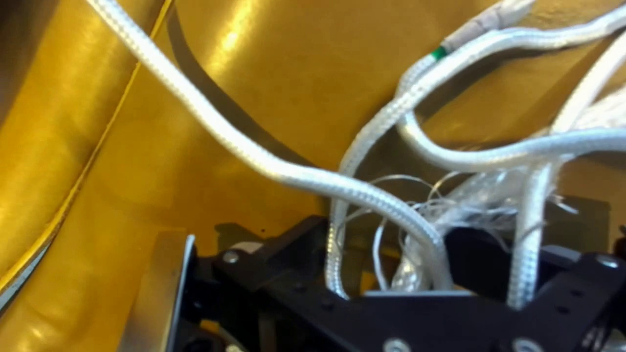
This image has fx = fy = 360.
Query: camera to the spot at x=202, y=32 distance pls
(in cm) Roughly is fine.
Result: roughly 15 cm
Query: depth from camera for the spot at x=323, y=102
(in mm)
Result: roughly 140 mm
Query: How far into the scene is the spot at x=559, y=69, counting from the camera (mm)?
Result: roughly 125 mm
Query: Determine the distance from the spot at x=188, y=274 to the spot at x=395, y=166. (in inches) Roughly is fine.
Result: roughly 3 in
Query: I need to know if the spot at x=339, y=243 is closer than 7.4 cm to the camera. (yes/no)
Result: no
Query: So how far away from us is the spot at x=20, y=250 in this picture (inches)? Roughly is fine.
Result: roughly 7 in
